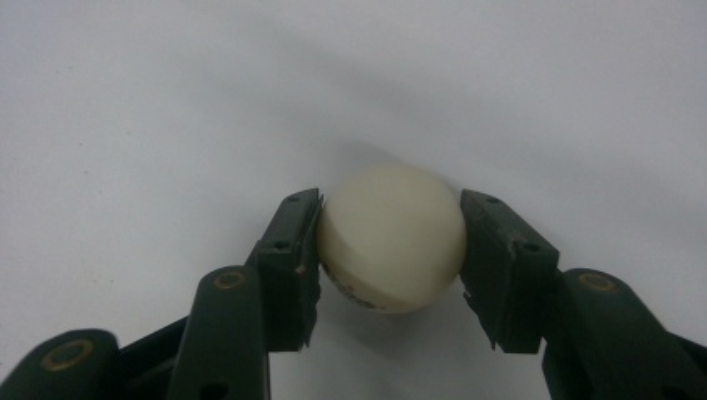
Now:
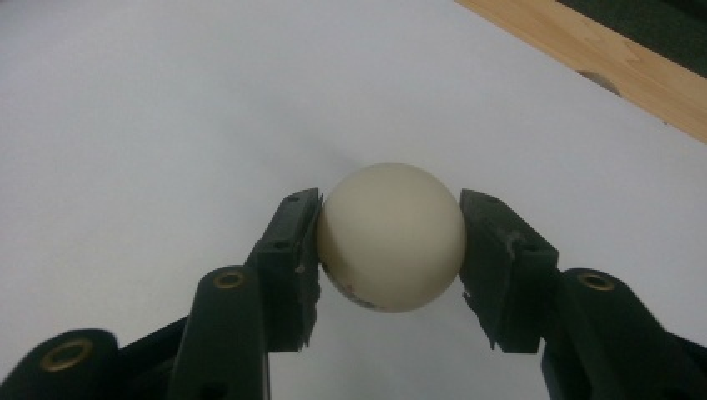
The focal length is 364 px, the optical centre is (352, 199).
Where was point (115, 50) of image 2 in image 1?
out of view
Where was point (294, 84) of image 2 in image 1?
out of view
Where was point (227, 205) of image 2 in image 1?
out of view
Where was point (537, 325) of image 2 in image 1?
on the gripper
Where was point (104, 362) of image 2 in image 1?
on the gripper
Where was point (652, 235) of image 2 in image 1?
out of view
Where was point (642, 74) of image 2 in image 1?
out of view
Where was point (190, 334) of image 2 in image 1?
on the gripper
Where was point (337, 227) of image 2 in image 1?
moved
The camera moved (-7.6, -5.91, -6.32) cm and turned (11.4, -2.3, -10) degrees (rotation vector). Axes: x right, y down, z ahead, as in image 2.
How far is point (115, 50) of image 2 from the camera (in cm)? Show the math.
In image 1: out of view, so can't triangulate
Depth ≈ 24.6 cm
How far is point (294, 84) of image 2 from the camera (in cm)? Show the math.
In image 1: out of view, so can't triangulate
Depth ≈ 24.7 cm
